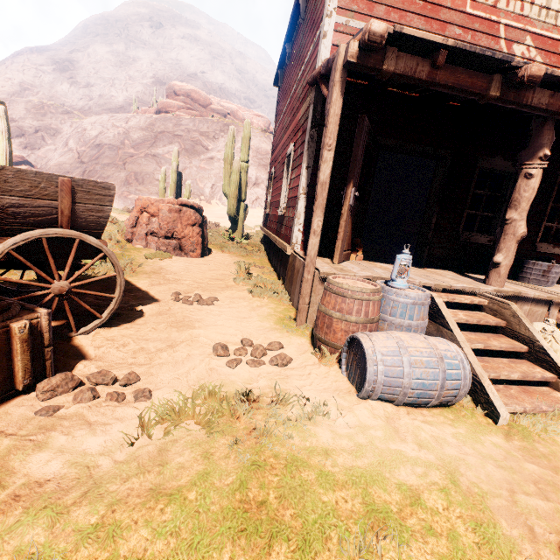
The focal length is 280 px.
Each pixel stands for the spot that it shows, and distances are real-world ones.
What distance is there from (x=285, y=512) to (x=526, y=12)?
8.55m

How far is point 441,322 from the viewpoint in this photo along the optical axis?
338cm

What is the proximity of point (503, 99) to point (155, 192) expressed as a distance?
3193 cm

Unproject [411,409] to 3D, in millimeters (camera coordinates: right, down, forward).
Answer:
(1195, 1179, 2541)

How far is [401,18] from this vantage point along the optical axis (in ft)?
16.3

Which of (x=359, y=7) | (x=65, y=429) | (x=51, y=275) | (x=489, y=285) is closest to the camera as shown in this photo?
(x=65, y=429)

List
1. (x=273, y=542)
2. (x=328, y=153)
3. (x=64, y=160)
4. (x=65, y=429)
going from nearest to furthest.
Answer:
(x=273, y=542) → (x=65, y=429) → (x=328, y=153) → (x=64, y=160)

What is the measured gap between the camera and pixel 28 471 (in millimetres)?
1436

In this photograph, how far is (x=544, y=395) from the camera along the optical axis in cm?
301

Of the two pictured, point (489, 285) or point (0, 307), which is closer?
point (0, 307)

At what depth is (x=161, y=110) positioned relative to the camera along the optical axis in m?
39.7

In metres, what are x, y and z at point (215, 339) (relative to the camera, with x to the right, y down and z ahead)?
(-0.76, 0.71, 3.30)

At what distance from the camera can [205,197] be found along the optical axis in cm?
2955

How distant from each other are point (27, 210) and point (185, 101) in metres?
47.7

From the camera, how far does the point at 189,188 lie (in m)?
13.4

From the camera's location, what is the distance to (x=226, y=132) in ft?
113

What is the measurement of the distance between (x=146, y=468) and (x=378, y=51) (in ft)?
14.4

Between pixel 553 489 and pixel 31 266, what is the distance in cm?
444

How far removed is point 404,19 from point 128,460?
7.26 metres

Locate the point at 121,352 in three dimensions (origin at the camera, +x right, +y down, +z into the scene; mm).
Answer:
(-1555, 707, 2742)

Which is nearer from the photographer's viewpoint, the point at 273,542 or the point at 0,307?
the point at 273,542

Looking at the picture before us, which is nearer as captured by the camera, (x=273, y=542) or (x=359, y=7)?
(x=273, y=542)

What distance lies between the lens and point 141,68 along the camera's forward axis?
66.7 m
